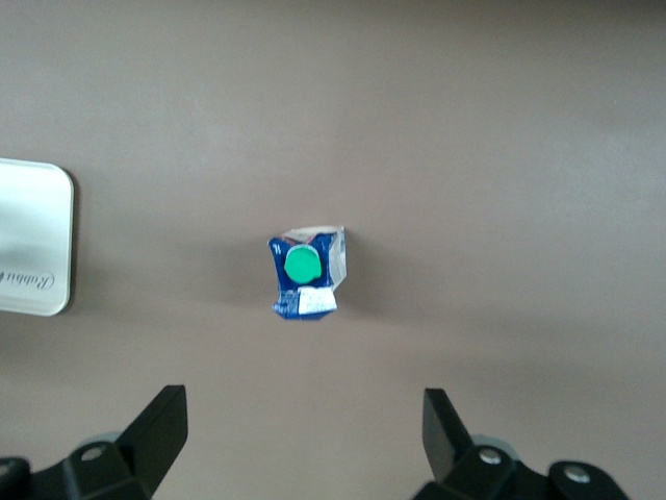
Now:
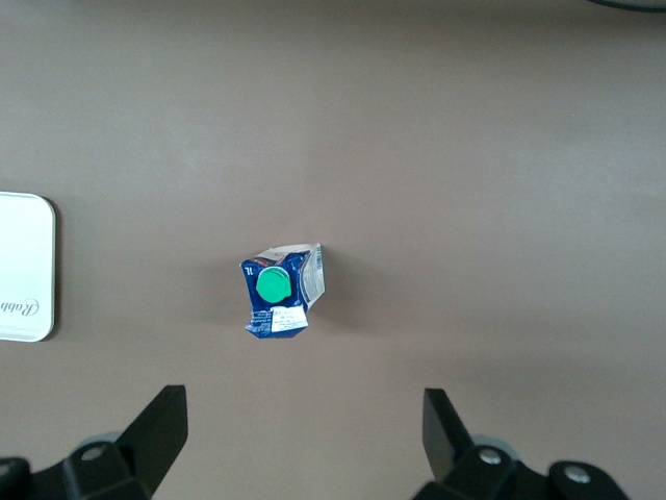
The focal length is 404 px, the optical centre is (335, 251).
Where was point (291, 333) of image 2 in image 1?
[318, 316]
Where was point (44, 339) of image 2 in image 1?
[58, 313]
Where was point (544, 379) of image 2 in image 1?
[569, 375]
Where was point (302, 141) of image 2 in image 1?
[330, 119]
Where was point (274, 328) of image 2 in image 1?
[301, 310]
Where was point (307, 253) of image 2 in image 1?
[335, 234]
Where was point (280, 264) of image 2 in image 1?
[309, 243]
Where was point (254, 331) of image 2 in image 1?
[280, 312]
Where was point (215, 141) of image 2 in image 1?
[240, 116]
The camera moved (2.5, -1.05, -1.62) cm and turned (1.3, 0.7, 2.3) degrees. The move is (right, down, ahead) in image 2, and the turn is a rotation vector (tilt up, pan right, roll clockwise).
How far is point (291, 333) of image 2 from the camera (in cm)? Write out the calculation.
Match in image 1: (318, 316)
Lens distortion: small
Corrected for the turn = (318, 316) rotated by (-1.3, -0.7, -2.3) degrees = (316, 326)
Shift in x = 316 - 291 = 25 px
Pixels from centre = 316 - 335 = -19 px
Depth = (focal length * move right - pixels from centre * move ahead) / shift = (404 * 2.5 - (-19) * (-1.62)) / 25 = (1010 - 30.78) / 25 = 979.22 / 25 = 39.2 cm
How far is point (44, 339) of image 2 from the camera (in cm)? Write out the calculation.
Match in image 1: (58, 313)
Lens distortion: small
Corrected for the turn = (58, 313) rotated by (-1.3, -0.7, -2.3) degrees = (52, 334)
Shift in x = 52 - 44 = 8 px, too small to triangulate
Depth by eye ≈ 60.6 cm
